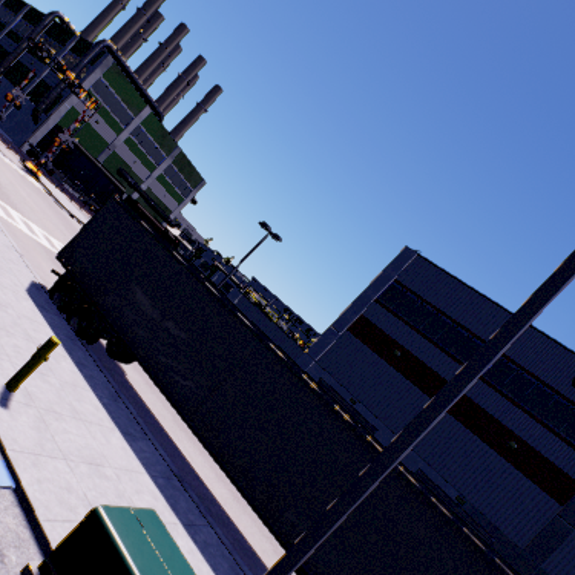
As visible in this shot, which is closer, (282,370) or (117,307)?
(282,370)

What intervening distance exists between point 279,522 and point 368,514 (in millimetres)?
1786

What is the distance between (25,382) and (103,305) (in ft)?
17.0

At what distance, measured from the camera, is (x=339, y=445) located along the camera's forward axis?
33.2ft

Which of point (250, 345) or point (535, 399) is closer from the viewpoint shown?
point (250, 345)

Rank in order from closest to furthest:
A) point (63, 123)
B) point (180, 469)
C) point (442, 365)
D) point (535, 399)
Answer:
point (180, 469) < point (535, 399) < point (442, 365) < point (63, 123)

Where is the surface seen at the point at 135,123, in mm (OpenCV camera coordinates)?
(-19809, -21026, 61961)

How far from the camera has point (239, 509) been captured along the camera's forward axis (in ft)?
44.2

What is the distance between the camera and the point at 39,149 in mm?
50590

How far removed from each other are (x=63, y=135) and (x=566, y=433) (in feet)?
148

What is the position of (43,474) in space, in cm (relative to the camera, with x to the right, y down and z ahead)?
(-362, 277, 675)

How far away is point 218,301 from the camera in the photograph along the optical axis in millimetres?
12473

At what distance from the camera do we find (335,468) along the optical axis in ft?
32.7

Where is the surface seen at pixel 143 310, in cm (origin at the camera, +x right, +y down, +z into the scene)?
(-403, 64, 1311)

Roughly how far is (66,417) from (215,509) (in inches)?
197

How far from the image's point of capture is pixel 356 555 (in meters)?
9.20

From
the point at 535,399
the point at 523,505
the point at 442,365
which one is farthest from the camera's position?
the point at 442,365

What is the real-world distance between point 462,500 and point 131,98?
55769 millimetres

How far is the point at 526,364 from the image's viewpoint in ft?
97.9

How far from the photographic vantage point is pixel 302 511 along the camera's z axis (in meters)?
9.78

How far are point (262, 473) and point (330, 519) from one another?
508 centimetres

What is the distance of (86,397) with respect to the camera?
10400 millimetres

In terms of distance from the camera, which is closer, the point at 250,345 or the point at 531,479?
the point at 250,345
